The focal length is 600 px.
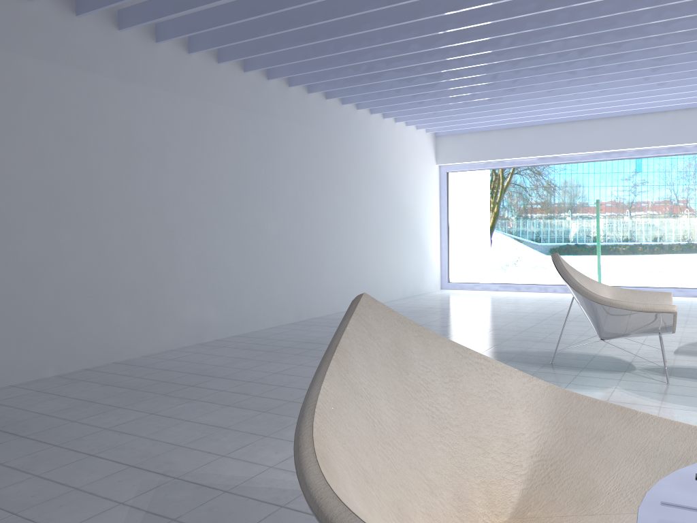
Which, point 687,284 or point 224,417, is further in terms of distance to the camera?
point 687,284

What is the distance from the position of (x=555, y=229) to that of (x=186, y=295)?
7.32 metres

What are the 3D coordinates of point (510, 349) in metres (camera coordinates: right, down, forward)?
(1.26, 0.68, 4.67)

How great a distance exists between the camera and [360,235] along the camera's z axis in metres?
7.56

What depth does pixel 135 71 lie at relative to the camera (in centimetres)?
461

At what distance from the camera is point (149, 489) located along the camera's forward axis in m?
2.17

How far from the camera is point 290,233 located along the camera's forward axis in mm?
6319

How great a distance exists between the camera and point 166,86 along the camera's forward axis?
4873mm

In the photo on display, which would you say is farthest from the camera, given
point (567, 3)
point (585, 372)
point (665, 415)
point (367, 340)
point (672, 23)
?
point (672, 23)

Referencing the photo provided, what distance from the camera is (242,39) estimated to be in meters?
4.77

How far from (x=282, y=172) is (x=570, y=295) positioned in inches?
185

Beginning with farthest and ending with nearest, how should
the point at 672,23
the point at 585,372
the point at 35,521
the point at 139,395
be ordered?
the point at 672,23
the point at 585,372
the point at 139,395
the point at 35,521

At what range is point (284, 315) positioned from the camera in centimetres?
623

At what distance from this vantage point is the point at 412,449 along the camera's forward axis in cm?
133

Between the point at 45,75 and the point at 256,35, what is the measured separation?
156cm

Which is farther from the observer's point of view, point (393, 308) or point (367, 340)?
point (393, 308)

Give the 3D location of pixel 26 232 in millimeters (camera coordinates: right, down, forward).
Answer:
(-2075, -186, 3887)

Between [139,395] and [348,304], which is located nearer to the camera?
[139,395]

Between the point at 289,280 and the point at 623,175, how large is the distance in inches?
252

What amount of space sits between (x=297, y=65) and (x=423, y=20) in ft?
4.96

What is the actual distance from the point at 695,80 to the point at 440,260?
14.5 feet

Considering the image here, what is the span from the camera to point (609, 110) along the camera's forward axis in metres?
7.91

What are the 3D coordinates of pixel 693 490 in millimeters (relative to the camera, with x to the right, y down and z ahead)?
(482, 320, 845)
